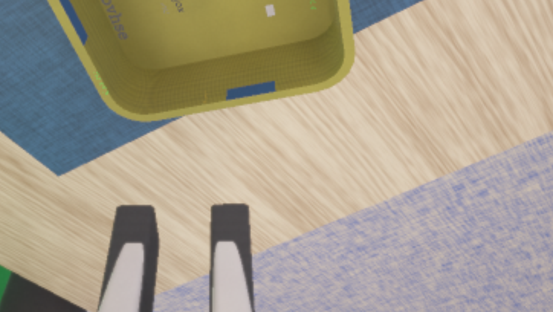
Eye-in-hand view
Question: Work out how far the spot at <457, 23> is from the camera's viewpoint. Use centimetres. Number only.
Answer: 30.1

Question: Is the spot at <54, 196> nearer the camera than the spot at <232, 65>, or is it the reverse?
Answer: spot at <232, 65>

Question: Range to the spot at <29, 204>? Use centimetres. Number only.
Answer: 40.5

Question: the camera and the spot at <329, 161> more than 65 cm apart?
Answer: no

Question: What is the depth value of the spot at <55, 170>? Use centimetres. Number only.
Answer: 37.6

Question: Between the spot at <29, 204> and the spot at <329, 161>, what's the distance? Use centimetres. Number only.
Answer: 23.6

